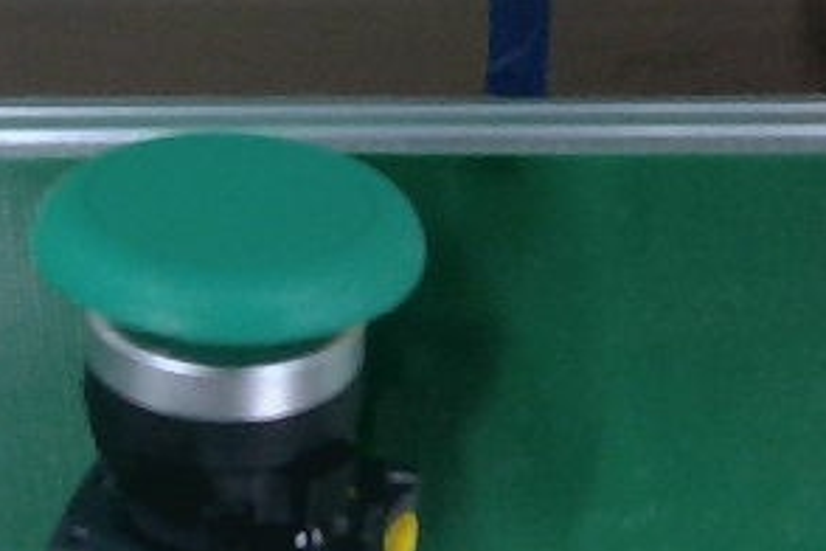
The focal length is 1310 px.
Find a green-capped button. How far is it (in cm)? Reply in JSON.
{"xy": [203, 240], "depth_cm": 12.9}
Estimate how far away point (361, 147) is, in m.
0.148
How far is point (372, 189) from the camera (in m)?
0.137
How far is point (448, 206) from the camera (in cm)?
15.0
